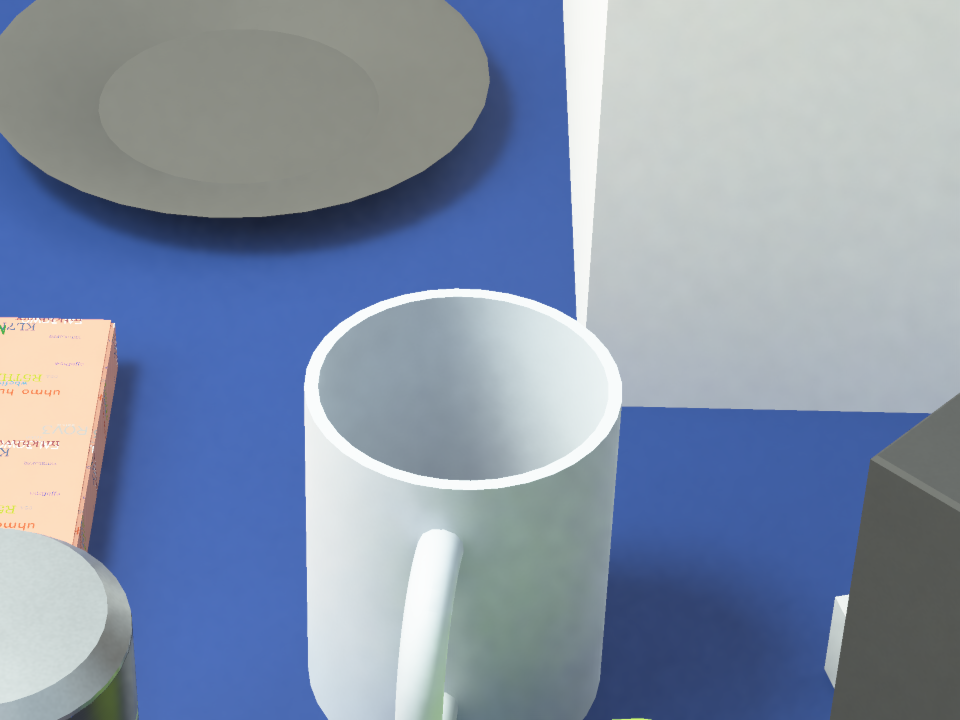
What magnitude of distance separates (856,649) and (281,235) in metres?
0.352

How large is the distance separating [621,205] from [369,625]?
0.144 meters

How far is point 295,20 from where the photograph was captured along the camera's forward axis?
87.4cm

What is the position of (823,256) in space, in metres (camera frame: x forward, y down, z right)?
(0.707, -0.027, 0.089)

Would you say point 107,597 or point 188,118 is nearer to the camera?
point 107,597

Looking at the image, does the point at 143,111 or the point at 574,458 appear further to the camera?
the point at 143,111

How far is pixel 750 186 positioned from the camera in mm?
693

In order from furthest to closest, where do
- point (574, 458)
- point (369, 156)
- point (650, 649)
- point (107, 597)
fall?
point (369, 156) > point (650, 649) > point (574, 458) > point (107, 597)

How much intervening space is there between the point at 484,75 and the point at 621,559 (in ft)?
0.663

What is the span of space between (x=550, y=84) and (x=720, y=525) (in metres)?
0.209

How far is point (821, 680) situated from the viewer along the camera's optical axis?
659 millimetres

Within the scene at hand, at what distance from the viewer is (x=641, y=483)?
0.714 meters

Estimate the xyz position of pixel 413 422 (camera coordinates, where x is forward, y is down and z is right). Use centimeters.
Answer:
(65.2, 1.5, -1.6)

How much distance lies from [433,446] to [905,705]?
0.678ft

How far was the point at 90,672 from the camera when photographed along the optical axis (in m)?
0.470

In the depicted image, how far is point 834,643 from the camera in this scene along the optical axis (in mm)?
651

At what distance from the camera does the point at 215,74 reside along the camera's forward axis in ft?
2.797

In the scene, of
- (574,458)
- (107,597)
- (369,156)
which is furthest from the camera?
(369,156)

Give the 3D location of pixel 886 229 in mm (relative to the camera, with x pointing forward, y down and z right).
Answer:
(701, -33, 104)

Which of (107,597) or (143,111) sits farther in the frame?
(143,111)

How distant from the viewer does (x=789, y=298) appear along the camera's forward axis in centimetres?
71.5

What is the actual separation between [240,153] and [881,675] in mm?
390

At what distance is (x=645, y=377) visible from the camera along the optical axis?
0.732 metres
